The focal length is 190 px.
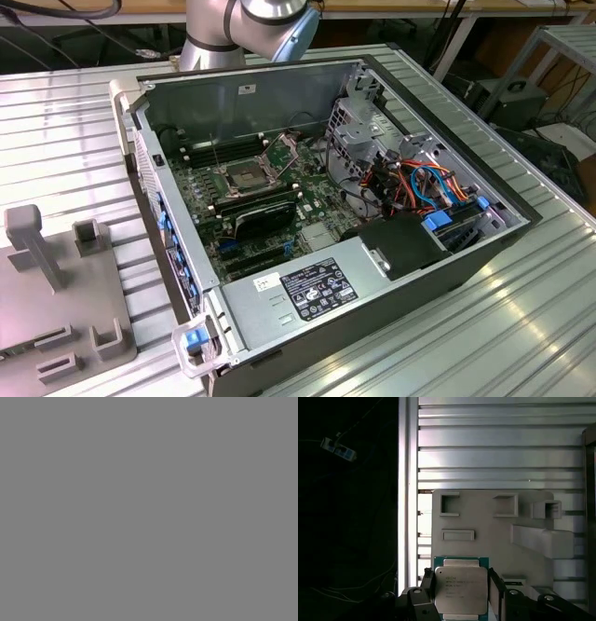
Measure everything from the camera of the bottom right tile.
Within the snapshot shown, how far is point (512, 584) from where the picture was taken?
299mm

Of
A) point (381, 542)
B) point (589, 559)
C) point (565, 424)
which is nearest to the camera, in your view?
point (589, 559)

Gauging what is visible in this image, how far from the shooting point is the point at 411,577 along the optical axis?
0.34m

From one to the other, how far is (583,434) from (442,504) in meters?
0.28

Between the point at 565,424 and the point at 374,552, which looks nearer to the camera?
the point at 565,424

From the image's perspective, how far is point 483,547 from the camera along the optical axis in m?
0.33

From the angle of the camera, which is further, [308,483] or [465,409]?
[308,483]

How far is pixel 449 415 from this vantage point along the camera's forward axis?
343mm

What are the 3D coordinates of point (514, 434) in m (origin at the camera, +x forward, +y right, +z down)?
(0.337, 0.125, -0.142)

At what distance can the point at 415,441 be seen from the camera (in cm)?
34.3

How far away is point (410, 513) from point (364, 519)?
94.9cm

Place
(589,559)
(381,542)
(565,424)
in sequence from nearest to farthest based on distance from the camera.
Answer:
(589,559) → (565,424) → (381,542)

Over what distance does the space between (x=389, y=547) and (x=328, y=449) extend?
74.5cm

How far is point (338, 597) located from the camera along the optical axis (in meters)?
1.18

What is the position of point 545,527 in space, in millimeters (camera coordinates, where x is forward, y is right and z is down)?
(327, 178, 27)

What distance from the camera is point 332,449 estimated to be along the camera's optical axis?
118.5 centimetres

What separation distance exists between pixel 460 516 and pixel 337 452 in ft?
3.90

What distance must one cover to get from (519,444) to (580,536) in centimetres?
19.9

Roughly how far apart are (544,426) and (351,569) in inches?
49.97

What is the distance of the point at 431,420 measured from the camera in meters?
0.34

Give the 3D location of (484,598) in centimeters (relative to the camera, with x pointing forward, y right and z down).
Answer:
(14.2, 3.0, 6.7)

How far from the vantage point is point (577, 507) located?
32.9 cm

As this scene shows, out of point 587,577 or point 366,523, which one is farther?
point 366,523
